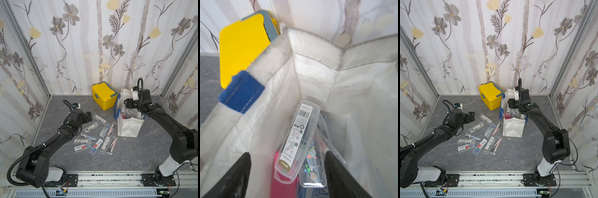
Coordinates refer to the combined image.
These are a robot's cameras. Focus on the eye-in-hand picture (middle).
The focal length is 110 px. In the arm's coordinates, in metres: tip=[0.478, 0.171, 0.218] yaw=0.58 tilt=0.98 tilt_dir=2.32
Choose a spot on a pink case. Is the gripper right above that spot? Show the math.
Pink case: pixel (283, 188)
Where the gripper would land: (300, 160)
Gap right in the image ≈ -0.034 m
Gap up in the image ≈ -0.041 m
Image right, in the arm's axes = (cos(yaw), sin(yaw)) = (cos(0.58), sin(0.58)) = (0.836, 0.548)
Image up, in the arm's axes = (-sin(yaw), cos(yaw)) = (-0.548, 0.836)
Move = gap right · image right + gap up · image up = -0.034 · (0.836, 0.548) + (-0.041) · (-0.548, 0.836) = (-0.006, -0.053) m
Goal = tip + move = (0.478, 0.171) + (-0.006, -0.053) = (0.472, 0.118) m
Distance to move = √((-0.006)² + (-0.053)²) = 0.053 m
Lined up (within 0.02 m)? 0.053 ≥ 0.02, so no
